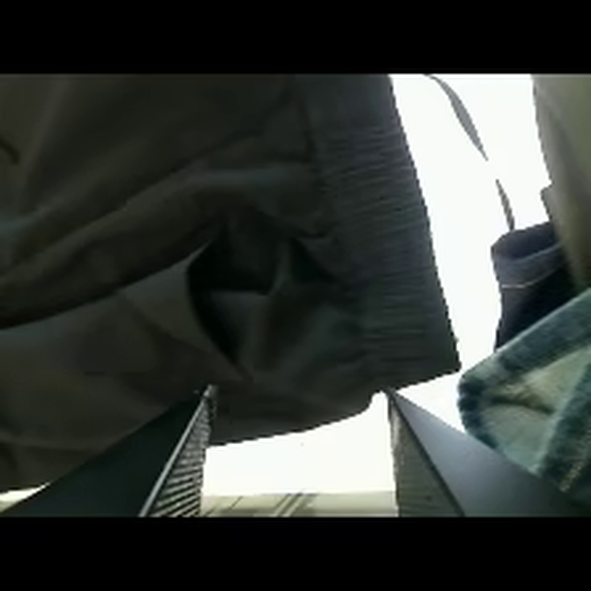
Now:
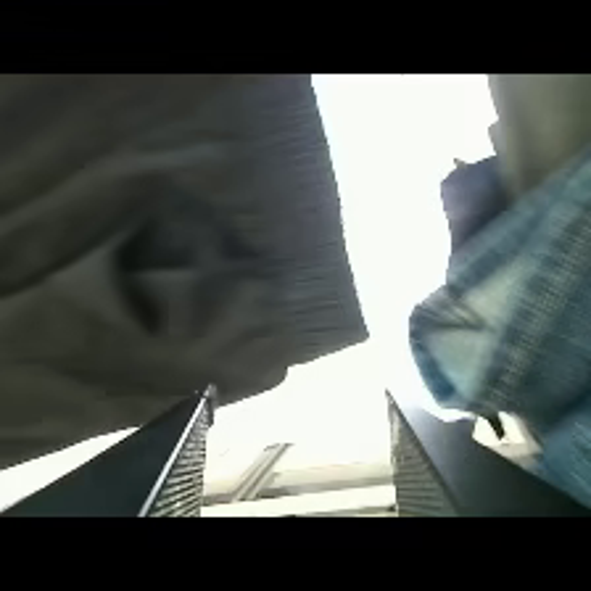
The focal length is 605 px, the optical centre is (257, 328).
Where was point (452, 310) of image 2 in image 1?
[504, 384]
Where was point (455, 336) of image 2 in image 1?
[507, 415]
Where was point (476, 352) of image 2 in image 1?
[529, 435]
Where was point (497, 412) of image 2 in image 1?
hidden
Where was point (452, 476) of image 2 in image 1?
on the gripper
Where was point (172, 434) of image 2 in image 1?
on the gripper
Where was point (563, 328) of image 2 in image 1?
out of view
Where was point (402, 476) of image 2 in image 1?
on the gripper
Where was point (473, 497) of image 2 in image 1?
on the gripper
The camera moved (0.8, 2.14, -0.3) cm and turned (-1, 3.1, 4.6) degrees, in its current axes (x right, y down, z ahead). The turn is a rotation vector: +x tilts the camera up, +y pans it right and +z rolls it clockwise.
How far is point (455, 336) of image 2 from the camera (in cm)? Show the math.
Same point in image 1: (507, 415)
Lens distortion: small
Corrected for the turn = (507, 415) rotated by (1, -3.1, -4.6) degrees = (475, 384)
Shift in y = 384 - 336 = 48 px
Pixels from centre = 384 - 328 = 56 px
Depth = (focal length · move down - pixels from centre · move ahead) / shift = (605 · 2.14 - 56 · (-0.3)) / 48 = (1294.7 - (-16.8)) / 48 = 1311.5 / 48 = 27.3 cm
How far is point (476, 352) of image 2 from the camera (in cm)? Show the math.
Same point in image 1: (529, 435)
Lens distortion: small
Corrected for the turn = (529, 435) rotated by (1, -3.1, -4.6) degrees = (497, 402)
Shift in y = 402 - 352 = 50 px
Pixels from centre = 402 - 328 = 74 px
Depth = (focal length · move down - pixels from centre · move ahead) / shift = (605 · 2.14 - 74 · (-0.3)) / 50 = (1294.7 - (-22.2)) / 50 = 1316.9 / 50 = 26.3 cm
